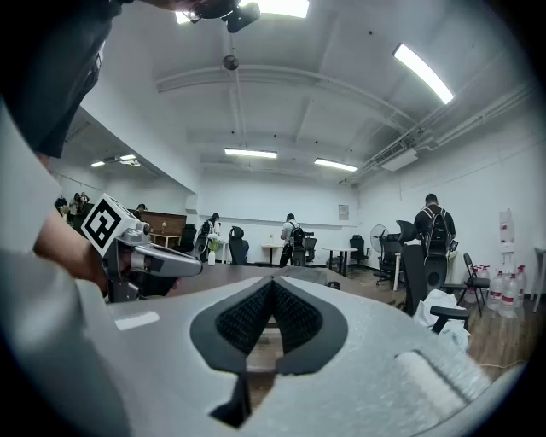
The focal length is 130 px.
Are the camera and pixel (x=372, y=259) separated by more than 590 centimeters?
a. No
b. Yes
a
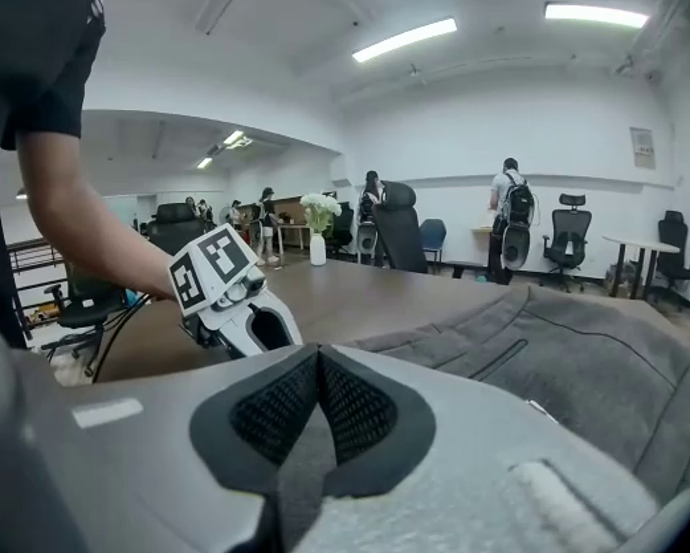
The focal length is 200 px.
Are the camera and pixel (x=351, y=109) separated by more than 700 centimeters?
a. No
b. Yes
a
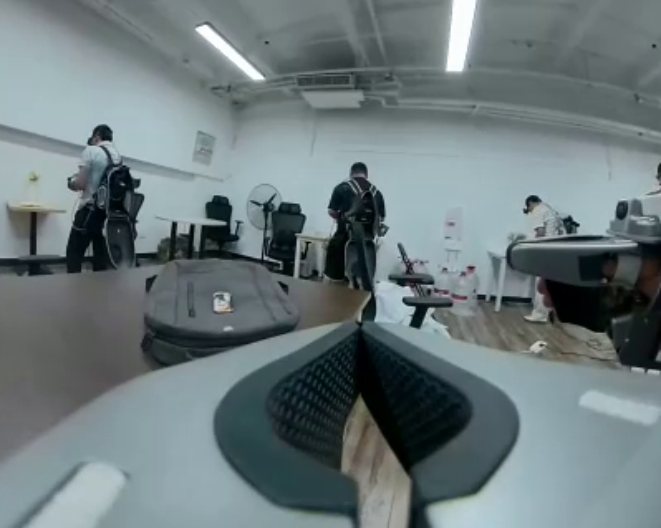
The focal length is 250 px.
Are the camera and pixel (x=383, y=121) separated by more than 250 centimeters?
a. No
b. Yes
b
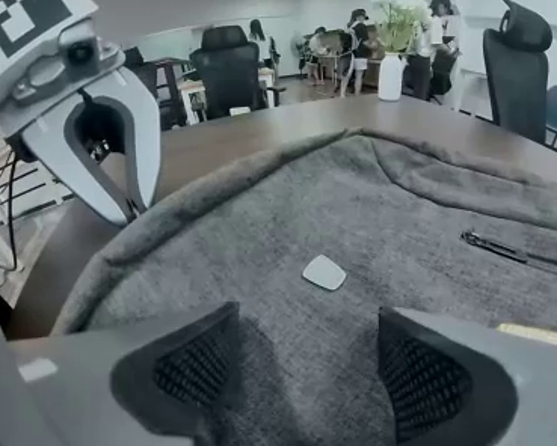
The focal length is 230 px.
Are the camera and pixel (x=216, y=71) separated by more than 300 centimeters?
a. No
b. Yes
a
